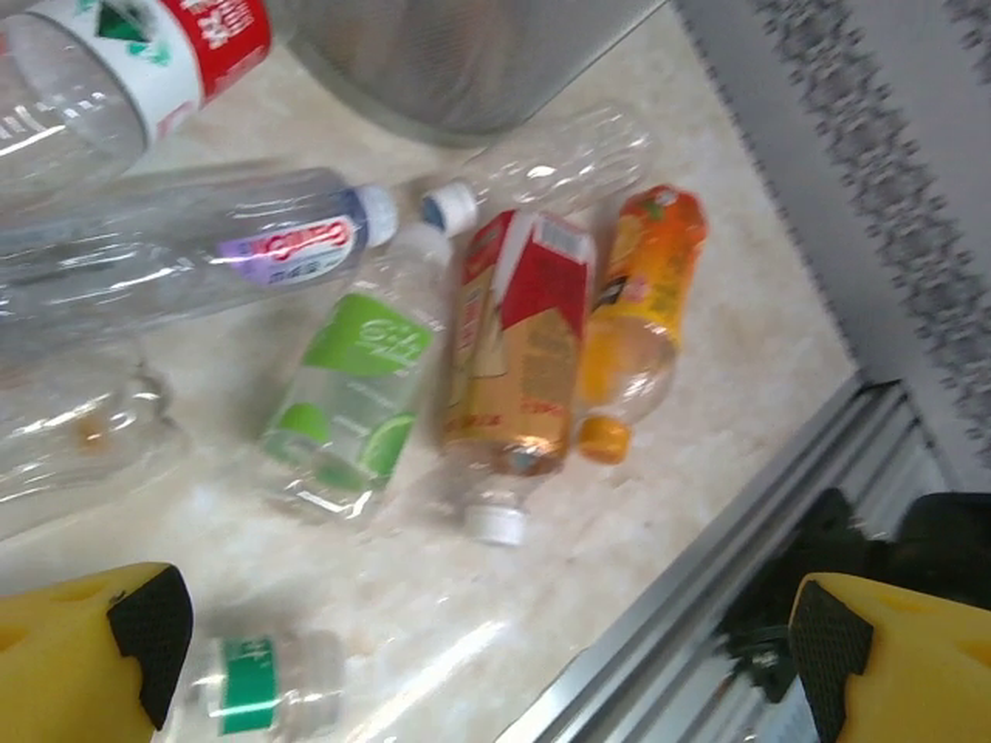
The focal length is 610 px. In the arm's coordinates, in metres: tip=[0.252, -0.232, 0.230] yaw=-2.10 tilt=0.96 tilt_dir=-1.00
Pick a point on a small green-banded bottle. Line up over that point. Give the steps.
Small green-banded bottle: at (256, 681)
Going straight down, the gripper lands at: (217, 600)
Error right in the picture: about 0.009 m
Error up in the picture: about -0.028 m
Picture right, in the arm's axes = (cos(yaw), sin(yaw)) = (cos(-2.10), sin(-2.10)) = (-0.505, -0.863)
Picture up, in the arm's axes = (-sin(yaw), cos(yaw)) = (0.863, -0.505)
Move = error right * picture right + error up * picture up = 0.009 * (-0.505, -0.863) + (-0.028) * (0.863, -0.505) = (-0.029, 0.006) m
New position = tip + move = (0.252, -0.232) + (-0.029, 0.006) = (0.223, -0.226) m
Length of the move = sqrt((-0.029)^2 + 0.006^2) = 0.030 m
Already lined up (within 0.02 m)? 0.030 >= 0.02, so no
